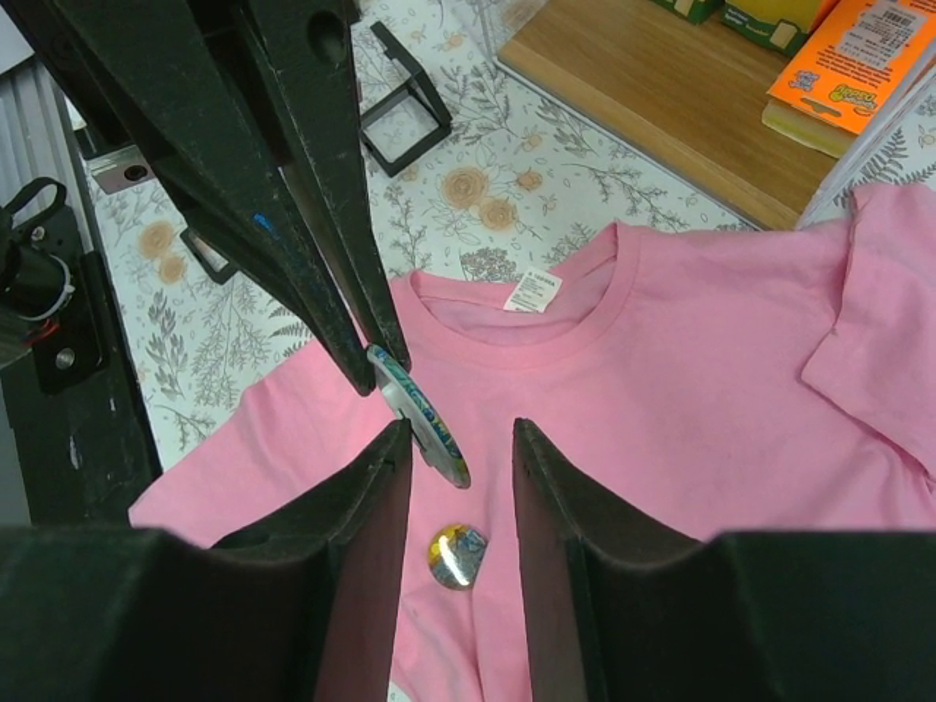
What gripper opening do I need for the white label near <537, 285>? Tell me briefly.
Somewhere near 2.9 cm.
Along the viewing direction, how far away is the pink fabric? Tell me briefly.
Roughly 39.4 cm.
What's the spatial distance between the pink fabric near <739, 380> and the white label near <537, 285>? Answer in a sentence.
The distance is about 15.9 cm.
